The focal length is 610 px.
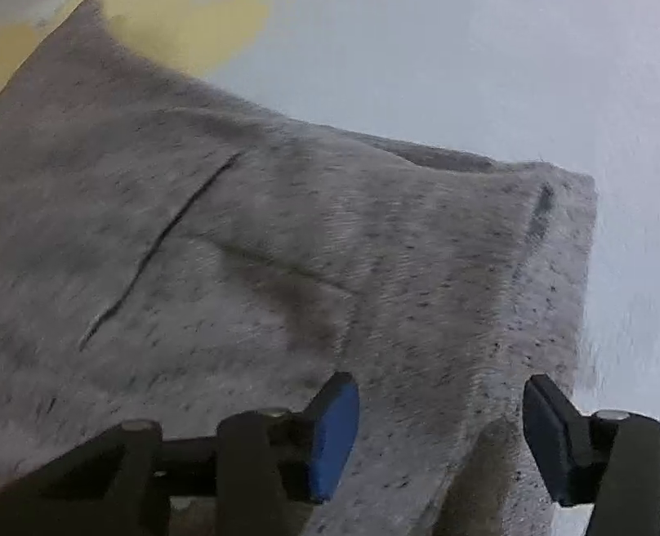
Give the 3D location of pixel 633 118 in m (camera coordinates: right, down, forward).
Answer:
(0.148, -0.074, 0.267)

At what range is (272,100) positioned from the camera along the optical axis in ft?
1.036

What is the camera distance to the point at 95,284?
219mm

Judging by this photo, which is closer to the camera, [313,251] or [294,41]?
[313,251]

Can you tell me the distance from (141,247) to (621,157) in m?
0.213

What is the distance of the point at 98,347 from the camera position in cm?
20.7

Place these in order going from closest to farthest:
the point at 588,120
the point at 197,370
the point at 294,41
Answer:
the point at 197,370 → the point at 588,120 → the point at 294,41

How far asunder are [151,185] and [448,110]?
0.148 meters

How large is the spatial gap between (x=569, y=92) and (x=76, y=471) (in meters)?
0.284

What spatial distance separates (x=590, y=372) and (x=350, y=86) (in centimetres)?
19.3

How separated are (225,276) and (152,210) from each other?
0.150ft

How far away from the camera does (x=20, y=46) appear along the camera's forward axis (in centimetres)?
41.8

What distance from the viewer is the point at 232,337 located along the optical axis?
0.646 feet

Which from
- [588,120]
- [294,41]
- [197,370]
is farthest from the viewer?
[294,41]

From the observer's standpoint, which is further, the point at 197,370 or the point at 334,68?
the point at 334,68

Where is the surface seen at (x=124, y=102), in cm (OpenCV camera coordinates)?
(-9.8, -7.5, 26.5)

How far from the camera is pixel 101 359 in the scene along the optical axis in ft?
0.671

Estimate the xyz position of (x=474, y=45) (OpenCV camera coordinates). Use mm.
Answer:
(78, -125, 316)

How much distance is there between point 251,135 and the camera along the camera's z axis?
234 millimetres

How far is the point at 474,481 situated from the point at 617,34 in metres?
0.276

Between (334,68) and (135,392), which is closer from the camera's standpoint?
(135,392)

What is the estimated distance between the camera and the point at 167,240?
0.221 m

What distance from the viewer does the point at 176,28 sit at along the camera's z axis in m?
0.380
